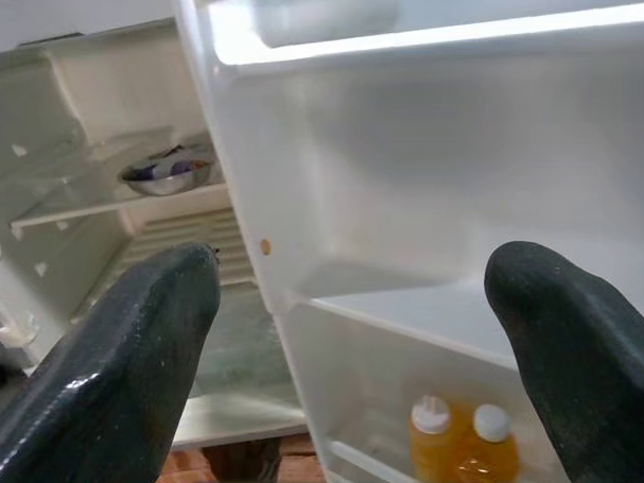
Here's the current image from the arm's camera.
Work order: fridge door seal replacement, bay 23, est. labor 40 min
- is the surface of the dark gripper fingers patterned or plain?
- plain, with some scuffs and shine
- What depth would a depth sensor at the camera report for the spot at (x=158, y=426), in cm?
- 7.1 cm.
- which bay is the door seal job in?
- The door seal job is in bay 23.
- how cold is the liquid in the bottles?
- can't tell from a photo
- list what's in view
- An open fridge with its door shelves, a metal bowl on a shelf, two orange bottles with white caps, and two dark gripper fingers.
